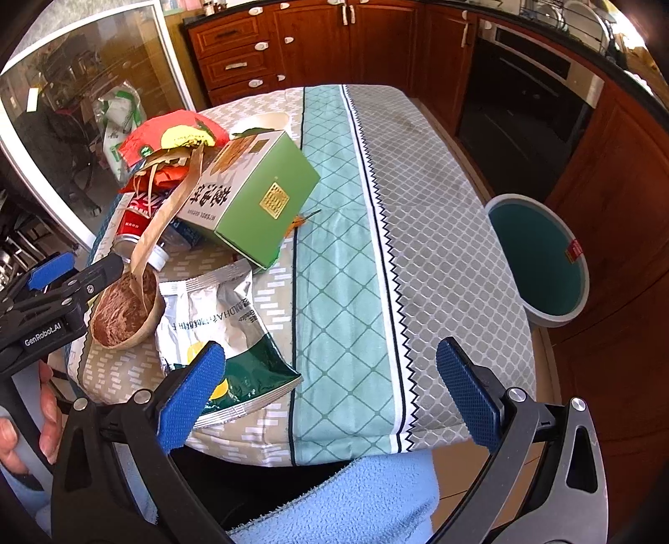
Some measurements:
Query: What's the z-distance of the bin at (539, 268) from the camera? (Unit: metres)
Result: Approximately 0.393 m
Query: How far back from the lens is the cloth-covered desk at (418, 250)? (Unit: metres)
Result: Approximately 0.238 m
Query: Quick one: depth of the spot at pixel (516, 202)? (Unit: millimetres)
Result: Approximately 345 mm
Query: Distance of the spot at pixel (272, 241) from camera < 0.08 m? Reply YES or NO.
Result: NO
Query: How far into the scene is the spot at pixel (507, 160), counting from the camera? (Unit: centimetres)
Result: Approximately 65.2 cm
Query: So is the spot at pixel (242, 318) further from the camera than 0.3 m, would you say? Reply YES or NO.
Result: NO
